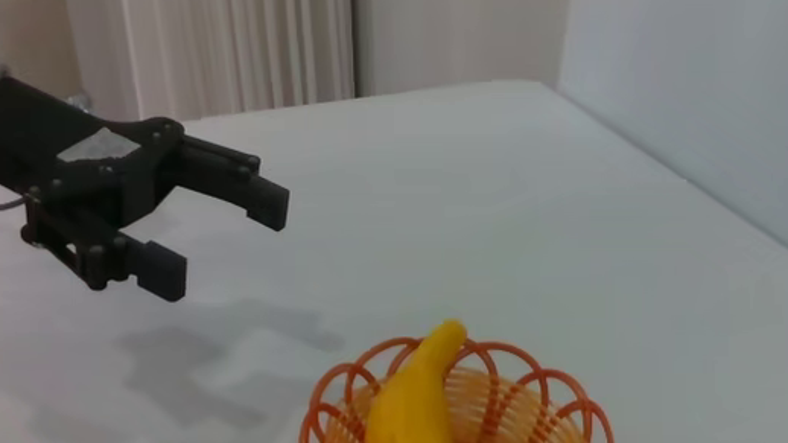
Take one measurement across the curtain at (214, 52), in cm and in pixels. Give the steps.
Actual size ~ 34.8 cm
Edge pixels: (130, 52), (352, 52)
Size in the image = 352 - 130 = 222 px
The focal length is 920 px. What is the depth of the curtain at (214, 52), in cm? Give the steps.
Depth = focal length * actual size / size in the image = 920 * 34.8 / 222 = 144.2 cm
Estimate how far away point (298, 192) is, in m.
0.638
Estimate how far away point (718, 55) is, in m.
0.606
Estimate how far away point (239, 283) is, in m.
0.538
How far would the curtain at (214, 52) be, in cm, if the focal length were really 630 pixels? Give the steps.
Depth = focal length * actual size / size in the image = 630 * 34.8 / 222 = 98.8 cm
